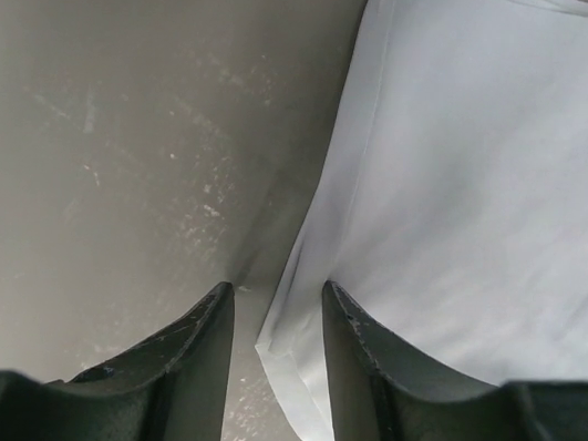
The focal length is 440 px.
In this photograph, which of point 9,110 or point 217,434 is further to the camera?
point 9,110

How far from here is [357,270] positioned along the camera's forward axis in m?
0.149

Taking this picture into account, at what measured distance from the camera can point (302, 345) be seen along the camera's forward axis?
0.525 feet

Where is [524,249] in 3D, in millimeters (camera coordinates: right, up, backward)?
(76, -10, -143)

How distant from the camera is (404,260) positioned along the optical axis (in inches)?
5.77

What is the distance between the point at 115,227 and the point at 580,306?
0.163 metres

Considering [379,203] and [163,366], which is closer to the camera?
[163,366]

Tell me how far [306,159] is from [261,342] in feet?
0.233

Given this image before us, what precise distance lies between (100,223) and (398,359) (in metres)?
0.110

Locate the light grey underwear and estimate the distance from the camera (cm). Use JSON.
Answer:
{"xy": [487, 182], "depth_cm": 13.6}

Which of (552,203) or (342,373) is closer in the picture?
(342,373)

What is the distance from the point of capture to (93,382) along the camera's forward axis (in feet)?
0.212

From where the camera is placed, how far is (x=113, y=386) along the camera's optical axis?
0.205ft

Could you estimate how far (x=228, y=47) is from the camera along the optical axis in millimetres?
125

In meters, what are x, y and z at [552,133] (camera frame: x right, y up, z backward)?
(0.077, 0.026, -0.130)

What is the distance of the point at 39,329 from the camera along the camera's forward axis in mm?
163

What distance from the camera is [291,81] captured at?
0.420 ft

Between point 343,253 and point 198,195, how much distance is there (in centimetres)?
5.2
